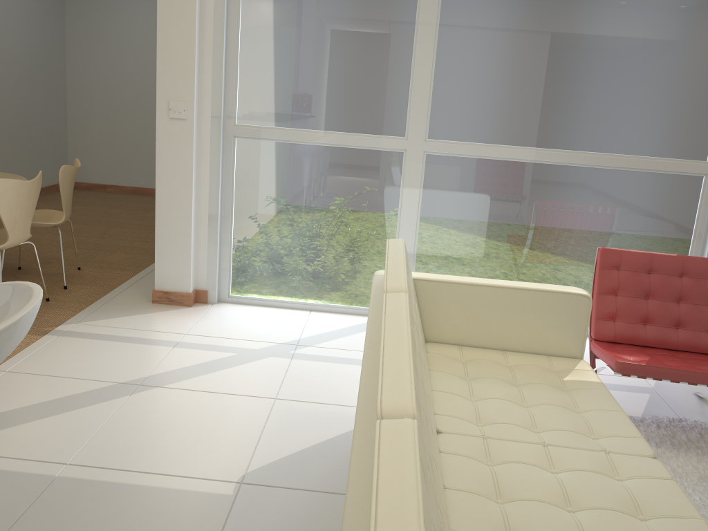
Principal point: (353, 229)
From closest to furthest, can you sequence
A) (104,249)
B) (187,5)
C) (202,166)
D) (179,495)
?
1. (179,495)
2. (187,5)
3. (202,166)
4. (104,249)

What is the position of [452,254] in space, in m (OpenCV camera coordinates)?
(0.68, 0.18, 4.25)

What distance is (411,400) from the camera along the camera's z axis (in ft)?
3.97

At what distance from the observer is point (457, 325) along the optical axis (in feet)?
9.04

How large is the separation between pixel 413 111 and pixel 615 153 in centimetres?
136

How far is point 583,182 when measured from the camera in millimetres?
4094

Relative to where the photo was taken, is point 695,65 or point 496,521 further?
point 695,65

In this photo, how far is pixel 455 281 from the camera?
273 cm

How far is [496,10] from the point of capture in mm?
3910

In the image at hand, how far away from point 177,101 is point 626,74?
2911 millimetres

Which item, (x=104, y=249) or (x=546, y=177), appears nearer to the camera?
(x=546, y=177)

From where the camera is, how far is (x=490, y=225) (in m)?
4.19

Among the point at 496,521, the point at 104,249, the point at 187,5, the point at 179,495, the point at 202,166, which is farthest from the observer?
the point at 104,249

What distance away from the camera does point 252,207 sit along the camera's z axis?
14.0 feet

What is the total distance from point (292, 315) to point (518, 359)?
195cm

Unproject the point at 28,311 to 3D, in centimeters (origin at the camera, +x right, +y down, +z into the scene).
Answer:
(-69, 17, 130)

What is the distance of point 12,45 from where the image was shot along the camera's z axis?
7.04m

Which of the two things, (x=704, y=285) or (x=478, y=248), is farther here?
(x=478, y=248)

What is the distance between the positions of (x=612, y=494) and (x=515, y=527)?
37 cm

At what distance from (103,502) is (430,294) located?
1525 millimetres

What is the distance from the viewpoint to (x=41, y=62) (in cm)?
764

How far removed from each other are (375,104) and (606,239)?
1817 mm

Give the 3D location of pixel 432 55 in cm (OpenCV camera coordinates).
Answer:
(51, -113, 398)
